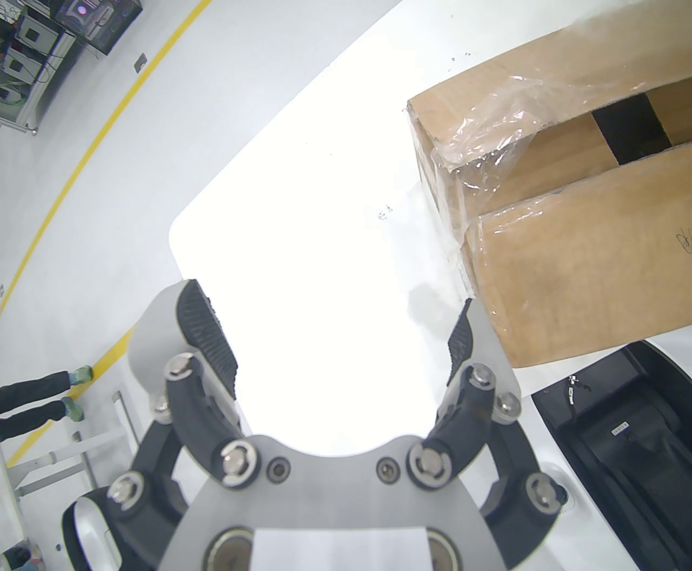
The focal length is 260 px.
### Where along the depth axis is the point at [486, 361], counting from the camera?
Close to 9.0 cm.

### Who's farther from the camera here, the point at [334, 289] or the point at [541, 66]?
The point at [334, 289], it's more distant.

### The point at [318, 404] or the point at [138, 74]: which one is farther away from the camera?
My answer is the point at [138, 74].

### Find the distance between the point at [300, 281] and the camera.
Maybe 44.2 cm.

